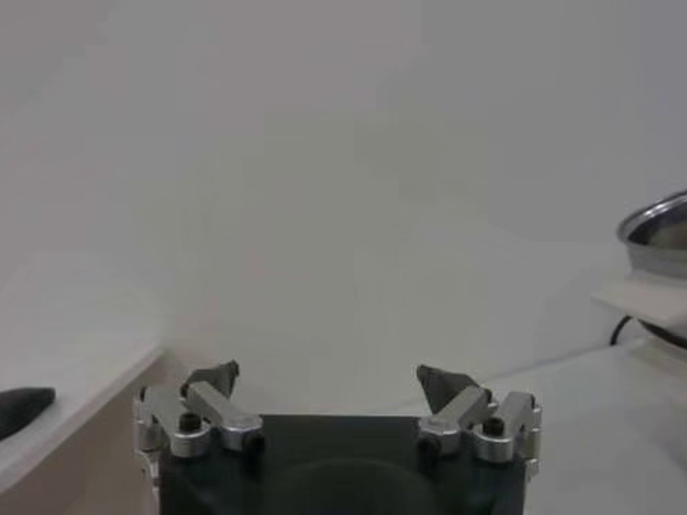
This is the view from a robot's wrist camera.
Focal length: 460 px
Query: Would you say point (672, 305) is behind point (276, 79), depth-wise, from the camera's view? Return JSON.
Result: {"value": false}
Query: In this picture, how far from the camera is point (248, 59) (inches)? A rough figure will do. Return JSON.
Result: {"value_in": 23}
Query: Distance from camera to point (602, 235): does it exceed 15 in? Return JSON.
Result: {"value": true}
